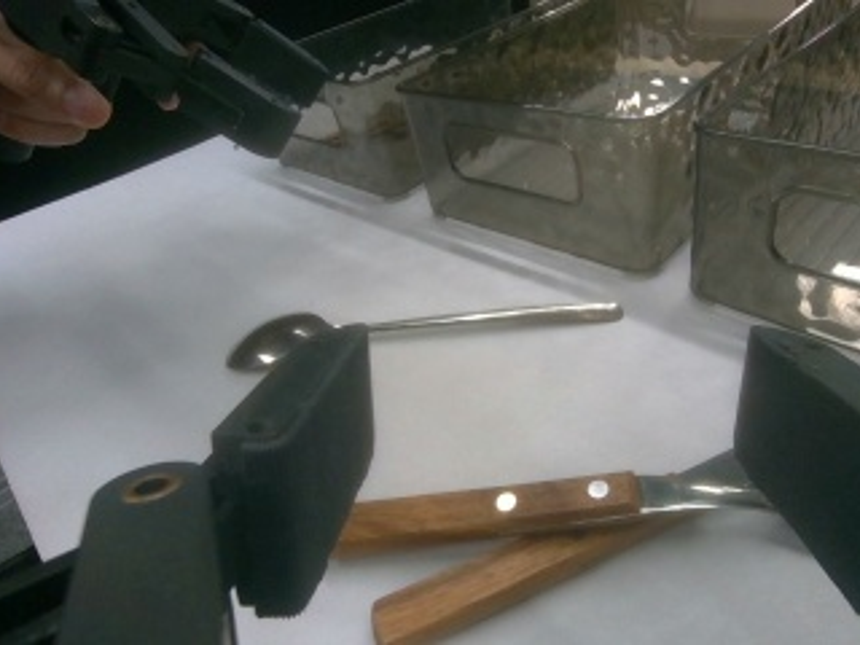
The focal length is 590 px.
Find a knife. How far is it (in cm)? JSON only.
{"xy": [611, 498], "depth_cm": 16.2}
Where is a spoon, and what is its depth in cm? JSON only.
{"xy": [270, 342], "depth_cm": 27.8}
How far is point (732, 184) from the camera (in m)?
0.210
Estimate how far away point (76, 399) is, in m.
0.271
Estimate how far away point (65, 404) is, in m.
0.269
